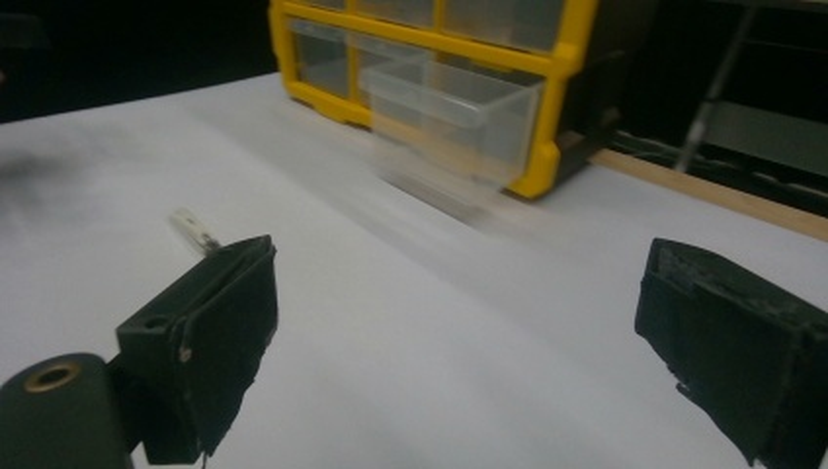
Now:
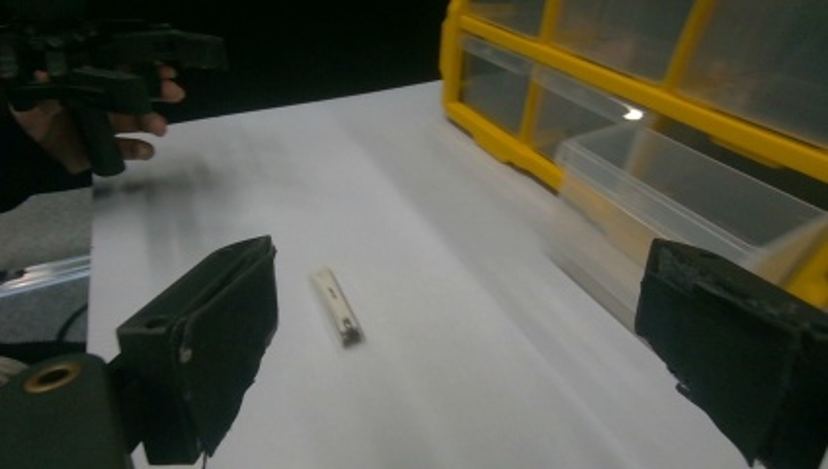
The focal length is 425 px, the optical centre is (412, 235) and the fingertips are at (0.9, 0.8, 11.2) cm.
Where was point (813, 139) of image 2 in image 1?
[527, 47]
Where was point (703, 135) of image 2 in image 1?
[466, 59]
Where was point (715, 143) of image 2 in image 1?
[474, 63]
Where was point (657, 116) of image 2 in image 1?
[435, 52]
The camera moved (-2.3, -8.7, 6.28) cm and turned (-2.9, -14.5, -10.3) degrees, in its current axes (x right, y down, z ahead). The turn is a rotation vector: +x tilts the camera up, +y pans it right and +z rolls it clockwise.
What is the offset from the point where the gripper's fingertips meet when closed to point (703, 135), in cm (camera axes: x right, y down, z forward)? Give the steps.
Same point in image 1: (466, 59)
Lens distortion: small
Without the rotation = (466, 59) rotated by (2.9, 14.5, 10.3) degrees = (621, 42)
Shift in y = 42 - 135 = -93 px
Pixels from centre = 42 - 235 = -193 px
Depth = (focal length * move down - pixels from centre * move ahead) / shift = (425 * (-8.7) - (-193) * 6.28) / (-93) = (-3697.5 - (-1212.04)) / (-93) = -2485.46 / (-93) = 26.7 cm
Right of the camera ~ 18.5 cm
Down from the camera ~ -6.4 cm
From the fingertips = (right, down, depth) - fingertips = (18.5, -6.4, 26.7) - (0.9, 0.8, 11.2) = (17.6, -7.2, 15.5) cm
Between the fingers? no
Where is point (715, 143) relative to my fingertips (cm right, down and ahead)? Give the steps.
Same point in image 1: (474, 63)
Lens distortion: small
Without the rotation = (474, 63) rotated by (2.9, 14.5, 10.3) degrees = (629, 47)
Shift in y = 47 - 143 = -96 px
Pixels from centre = 47 - 235 = -188 px
Depth = (focal length * move down - pixels from centre * move ahead) / shift = (425 * (-8.7) - (-188) * 6.28) / (-96) = (-3697.5 - (-1180.64)) / (-96) = -2516.86 / (-96) = 26.2 cm
Right of the camera ~ 18.9 cm
Down from the camera ~ -5.7 cm
From the fingertips = (right, down, depth) - fingertips = (18.9, -5.7, 26.2) - (0.9, 0.8, 11.2) = (18.0, -6.5, 15.0) cm
Between the fingers? no
